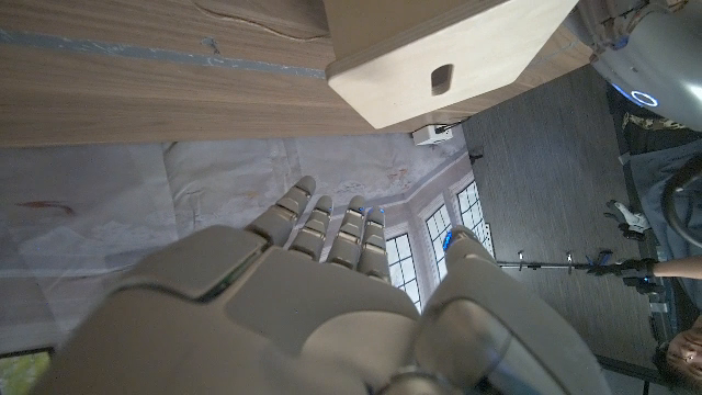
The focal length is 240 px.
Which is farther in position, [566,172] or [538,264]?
[538,264]

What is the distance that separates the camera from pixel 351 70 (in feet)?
0.494

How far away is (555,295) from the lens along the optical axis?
176.6 centimetres

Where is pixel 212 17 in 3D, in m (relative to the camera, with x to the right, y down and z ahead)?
(-0.130, -0.159, 0.221)

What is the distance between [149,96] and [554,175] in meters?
2.038

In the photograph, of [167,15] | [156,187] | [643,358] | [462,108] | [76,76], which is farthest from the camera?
[643,358]

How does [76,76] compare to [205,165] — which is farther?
[205,165]

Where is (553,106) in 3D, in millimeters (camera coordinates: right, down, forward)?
(1259, -582, 1545)

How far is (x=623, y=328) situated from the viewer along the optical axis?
1.527 meters

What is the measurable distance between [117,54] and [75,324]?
1.213 feet

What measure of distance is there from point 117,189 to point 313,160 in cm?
36.9

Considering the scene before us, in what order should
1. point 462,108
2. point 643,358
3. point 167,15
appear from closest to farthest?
1. point 167,15
2. point 462,108
3. point 643,358

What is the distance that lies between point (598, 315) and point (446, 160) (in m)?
1.621

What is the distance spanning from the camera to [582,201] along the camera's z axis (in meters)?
1.527

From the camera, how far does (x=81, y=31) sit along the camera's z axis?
0.671 feet

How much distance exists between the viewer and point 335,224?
24.65 inches

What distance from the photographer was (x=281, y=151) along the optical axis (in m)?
0.577

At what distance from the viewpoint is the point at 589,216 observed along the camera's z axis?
1523mm

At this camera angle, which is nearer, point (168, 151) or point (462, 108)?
point (168, 151)

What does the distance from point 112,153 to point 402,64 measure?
1.650 feet

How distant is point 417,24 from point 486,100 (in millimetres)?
703

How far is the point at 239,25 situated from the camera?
0.782 ft

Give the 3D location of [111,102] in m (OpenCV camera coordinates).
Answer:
(-0.303, -0.119, 0.303)
